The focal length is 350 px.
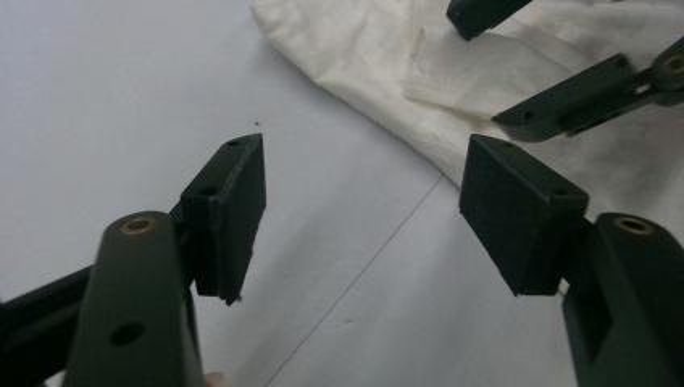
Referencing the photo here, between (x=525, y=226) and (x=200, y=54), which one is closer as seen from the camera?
(x=525, y=226)

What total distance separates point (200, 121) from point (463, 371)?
0.505 feet

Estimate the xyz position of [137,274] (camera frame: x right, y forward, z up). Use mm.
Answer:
(-36, 61, -14)

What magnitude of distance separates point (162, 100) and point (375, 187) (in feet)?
0.36

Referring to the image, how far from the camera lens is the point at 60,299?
67 millimetres

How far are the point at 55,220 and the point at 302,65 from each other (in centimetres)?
12.4

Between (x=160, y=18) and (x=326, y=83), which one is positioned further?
(x=160, y=18)

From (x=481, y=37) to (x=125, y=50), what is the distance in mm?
176

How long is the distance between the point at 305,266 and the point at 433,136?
80 millimetres

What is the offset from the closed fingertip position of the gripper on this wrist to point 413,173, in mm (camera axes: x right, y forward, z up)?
(28, 52, 5)

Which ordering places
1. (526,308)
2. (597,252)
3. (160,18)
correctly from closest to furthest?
1. (597,252)
2. (526,308)
3. (160,18)

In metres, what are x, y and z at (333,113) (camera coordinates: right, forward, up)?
(-0.004, 0.169, 0.039)

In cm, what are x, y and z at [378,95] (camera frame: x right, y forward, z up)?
(1.6, 15.9, 4.4)

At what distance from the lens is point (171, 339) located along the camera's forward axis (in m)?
0.05

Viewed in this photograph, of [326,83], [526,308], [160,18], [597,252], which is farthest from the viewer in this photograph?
[160,18]

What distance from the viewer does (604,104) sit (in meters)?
0.11

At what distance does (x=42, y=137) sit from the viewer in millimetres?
156

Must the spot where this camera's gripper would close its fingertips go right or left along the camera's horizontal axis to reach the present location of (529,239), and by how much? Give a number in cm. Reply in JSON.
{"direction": "right", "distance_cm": 3.9}

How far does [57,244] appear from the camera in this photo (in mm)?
139

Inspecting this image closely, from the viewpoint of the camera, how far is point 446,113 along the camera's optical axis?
16.2 centimetres

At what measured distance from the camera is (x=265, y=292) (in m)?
0.14

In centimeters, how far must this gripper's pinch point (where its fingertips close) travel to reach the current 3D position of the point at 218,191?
4.4

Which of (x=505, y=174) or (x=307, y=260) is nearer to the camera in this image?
(x=505, y=174)

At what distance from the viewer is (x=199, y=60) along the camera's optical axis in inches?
6.92

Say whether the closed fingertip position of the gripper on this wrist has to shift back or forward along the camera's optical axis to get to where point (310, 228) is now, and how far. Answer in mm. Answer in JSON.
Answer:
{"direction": "forward", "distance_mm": 40}

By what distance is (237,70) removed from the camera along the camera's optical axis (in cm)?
17.5

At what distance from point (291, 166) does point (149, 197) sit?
0.06 m
